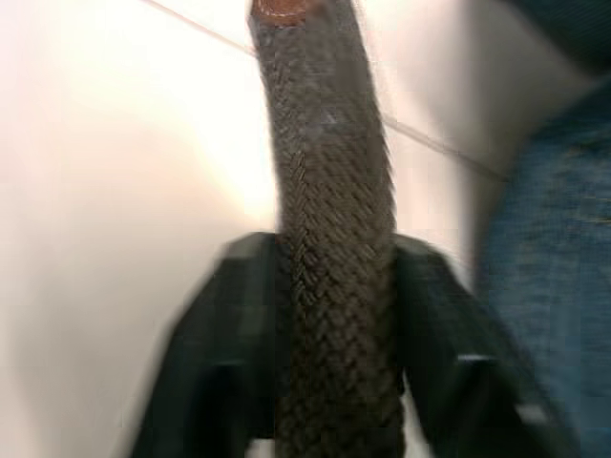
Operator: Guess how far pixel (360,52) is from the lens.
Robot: 10.2 cm
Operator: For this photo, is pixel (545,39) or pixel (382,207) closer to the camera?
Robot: pixel (382,207)
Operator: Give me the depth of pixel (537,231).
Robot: 10.1 cm
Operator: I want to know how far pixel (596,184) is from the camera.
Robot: 10.1 cm
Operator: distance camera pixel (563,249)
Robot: 9.9 cm
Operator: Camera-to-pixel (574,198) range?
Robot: 10.1 cm
